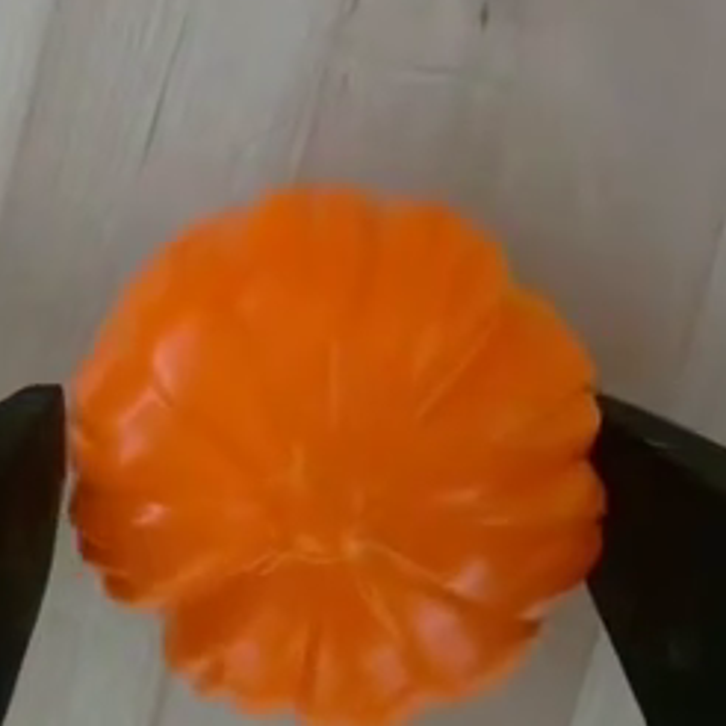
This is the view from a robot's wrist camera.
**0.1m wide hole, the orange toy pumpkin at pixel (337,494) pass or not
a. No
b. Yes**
b.

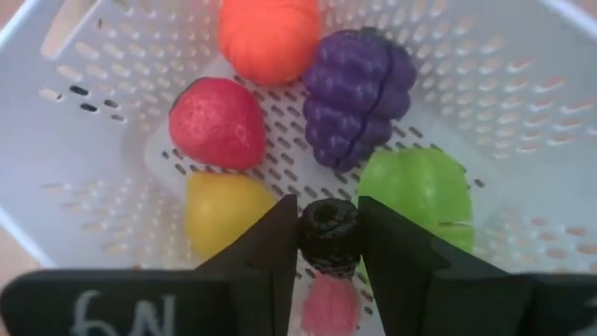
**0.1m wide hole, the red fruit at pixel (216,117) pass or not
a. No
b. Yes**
b.

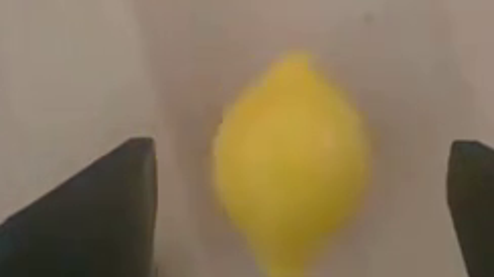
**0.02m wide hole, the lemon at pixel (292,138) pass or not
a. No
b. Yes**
a.

